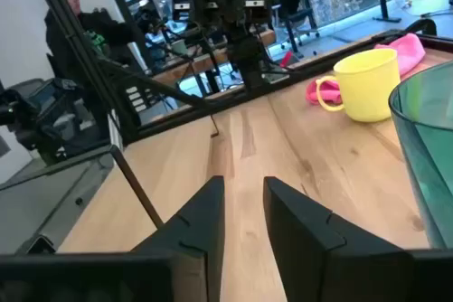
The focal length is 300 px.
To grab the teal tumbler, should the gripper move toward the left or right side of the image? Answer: Right.
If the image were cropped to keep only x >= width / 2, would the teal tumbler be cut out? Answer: No.
